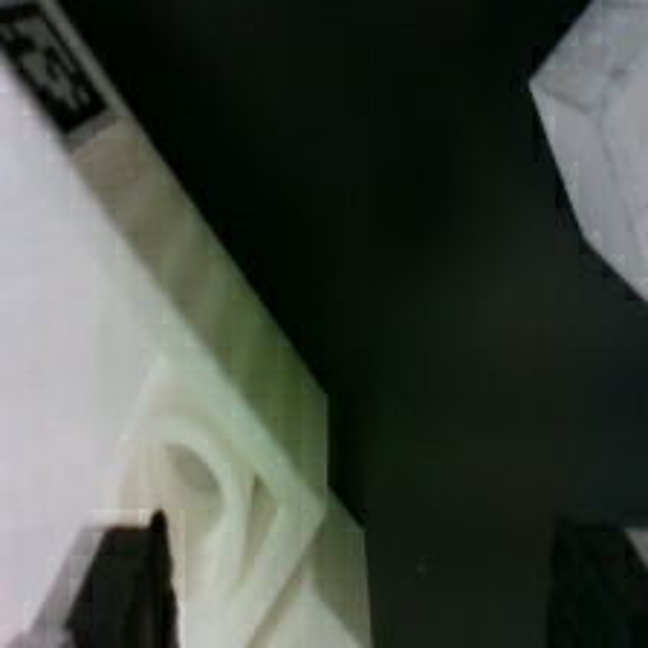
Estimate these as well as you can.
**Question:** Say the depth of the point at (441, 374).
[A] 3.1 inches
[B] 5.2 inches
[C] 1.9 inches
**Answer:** [B]

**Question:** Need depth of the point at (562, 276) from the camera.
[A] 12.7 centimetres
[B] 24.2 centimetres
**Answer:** [A]

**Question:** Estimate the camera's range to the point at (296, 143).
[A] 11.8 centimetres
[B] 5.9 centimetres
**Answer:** [A]

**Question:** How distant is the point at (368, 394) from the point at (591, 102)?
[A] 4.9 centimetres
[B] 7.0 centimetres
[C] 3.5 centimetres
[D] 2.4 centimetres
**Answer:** [B]

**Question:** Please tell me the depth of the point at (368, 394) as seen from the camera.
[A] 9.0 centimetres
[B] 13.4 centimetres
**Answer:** [B]

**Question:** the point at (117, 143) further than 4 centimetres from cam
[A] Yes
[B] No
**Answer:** [A]

